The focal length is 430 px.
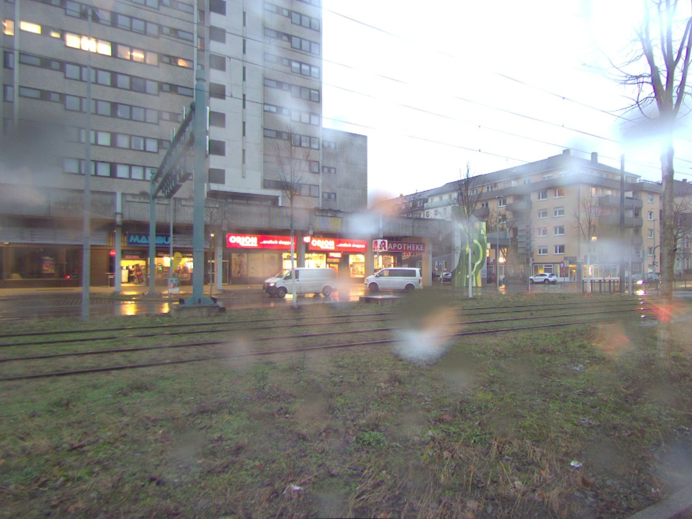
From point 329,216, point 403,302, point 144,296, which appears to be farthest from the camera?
point 329,216

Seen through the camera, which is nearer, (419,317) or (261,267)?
(419,317)

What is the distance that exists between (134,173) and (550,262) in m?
57.7

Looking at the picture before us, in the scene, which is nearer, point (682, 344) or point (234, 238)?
point (682, 344)

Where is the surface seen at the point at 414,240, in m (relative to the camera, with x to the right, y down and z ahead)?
(7.18, -1.85, 44.06)

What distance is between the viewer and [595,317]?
1157cm

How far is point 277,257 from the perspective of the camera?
42335mm

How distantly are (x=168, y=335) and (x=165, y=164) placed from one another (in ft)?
45.2

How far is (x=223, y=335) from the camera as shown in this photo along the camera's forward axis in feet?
28.3

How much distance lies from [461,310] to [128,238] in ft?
85.5

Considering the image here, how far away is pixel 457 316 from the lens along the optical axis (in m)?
12.1

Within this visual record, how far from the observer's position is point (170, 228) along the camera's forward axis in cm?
3262

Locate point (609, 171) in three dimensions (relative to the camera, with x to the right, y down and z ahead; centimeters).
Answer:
(4262, -1357, 6812)

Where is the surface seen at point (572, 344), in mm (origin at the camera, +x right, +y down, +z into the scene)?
(4145, 1493, 7708)

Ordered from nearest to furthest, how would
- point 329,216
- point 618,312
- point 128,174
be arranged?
point 618,312 < point 329,216 < point 128,174

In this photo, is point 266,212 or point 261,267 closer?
point 266,212

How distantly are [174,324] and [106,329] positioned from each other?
4.92 ft

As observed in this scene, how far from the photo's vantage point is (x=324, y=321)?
36.1 ft

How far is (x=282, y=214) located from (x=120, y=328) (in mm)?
26132

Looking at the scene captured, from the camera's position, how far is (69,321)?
10980 mm

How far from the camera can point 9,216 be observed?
32.3 meters

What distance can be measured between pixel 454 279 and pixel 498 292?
21.1 meters

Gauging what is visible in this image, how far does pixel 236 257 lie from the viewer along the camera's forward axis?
40536 mm
